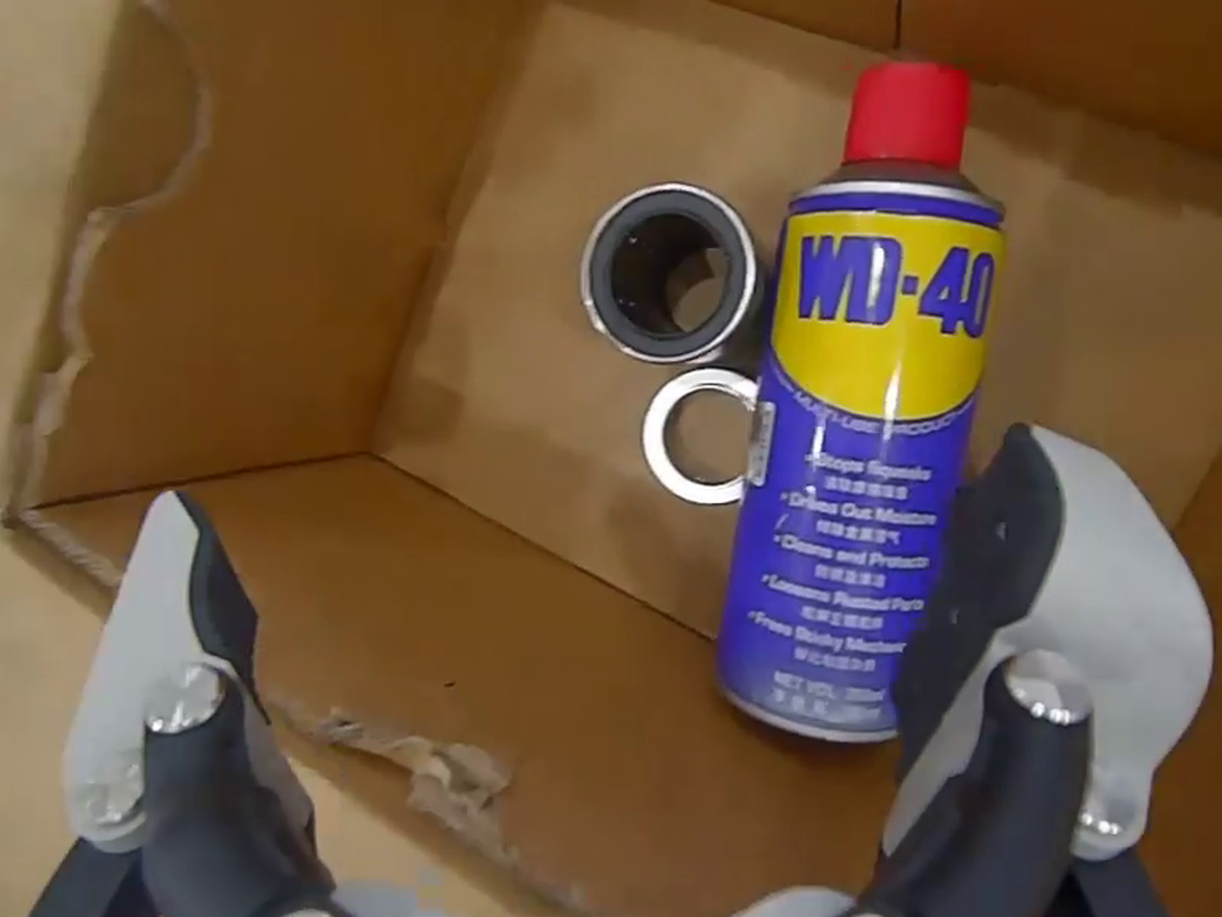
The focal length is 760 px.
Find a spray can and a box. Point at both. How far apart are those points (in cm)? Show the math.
Spray can: at (891, 252), depth: about 19.8 cm
Box: at (255, 7), depth: about 19.5 cm
Difference in the image plane: about 17.9 cm
Depth difference = 19.8 - 19.5 = 0.3 cm
Total distance = sqrt(difference in the image plane^2 + depth difference^2) = sqrt(17.9^2 + 0.3^2) = 17.9 cm
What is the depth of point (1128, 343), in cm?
23.6
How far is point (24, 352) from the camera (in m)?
0.19
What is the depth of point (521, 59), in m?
0.29
